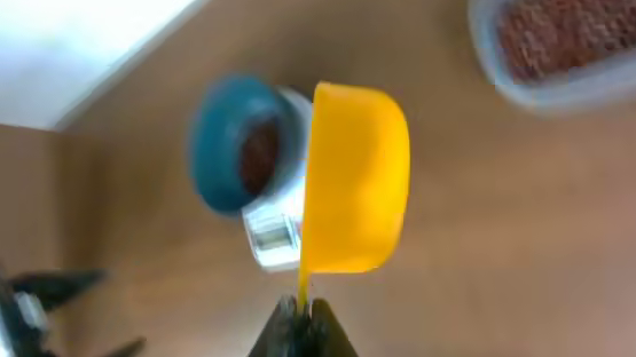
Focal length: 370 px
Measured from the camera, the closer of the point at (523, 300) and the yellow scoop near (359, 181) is the yellow scoop near (359, 181).
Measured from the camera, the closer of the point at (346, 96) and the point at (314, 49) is the point at (346, 96).
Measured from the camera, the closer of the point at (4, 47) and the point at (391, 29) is the point at (391, 29).
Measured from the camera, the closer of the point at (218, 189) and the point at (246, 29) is the point at (218, 189).
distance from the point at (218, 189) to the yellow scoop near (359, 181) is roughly 0.411m
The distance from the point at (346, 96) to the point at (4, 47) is 0.868m.
